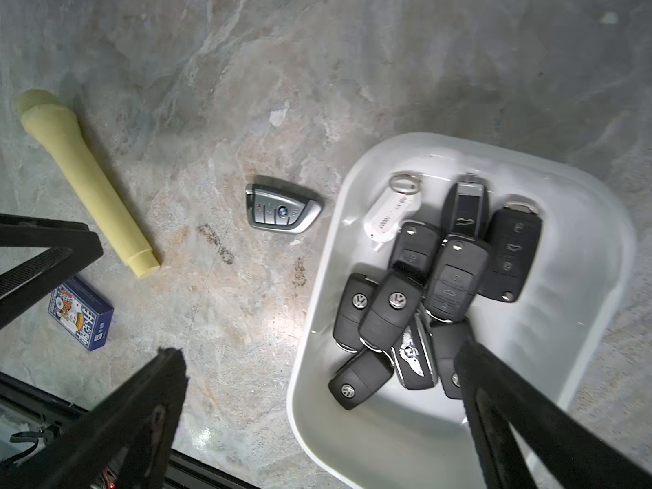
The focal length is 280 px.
To put the car key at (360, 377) where the yellow cylinder is, should it go right or left in the photo?
Left.
To put the box at (78, 308) where the car key is, should it go right or left in the photo?
Right.
To head to the box at (78, 308), should the yellow cylinder move down or up in the image?
Down.
To be placed on the car key, does the yellow cylinder have to go down or up in the frame?
Down.
